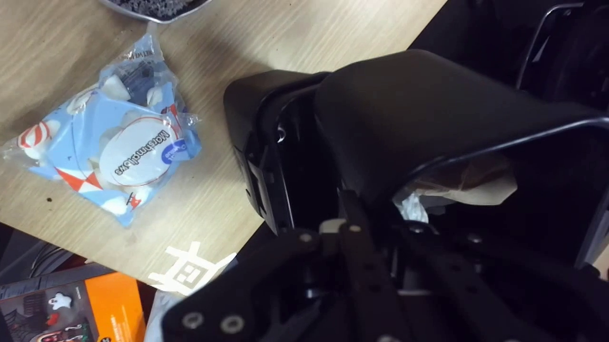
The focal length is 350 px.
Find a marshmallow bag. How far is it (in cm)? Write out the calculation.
Location: (111, 144)
Opposite edges: (79, 92), (158, 188)
Apparent span = sqrt((158 - 79)**2 + (188 - 92)**2) = 124 px
Real span ~ 13.5 cm
Distance = focal length * real span / apparent span = 350 * 13.5 / 124 = 38.1 cm
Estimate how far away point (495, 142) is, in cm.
13.6
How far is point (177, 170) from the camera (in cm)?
49.1
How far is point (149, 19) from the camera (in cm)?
39.2
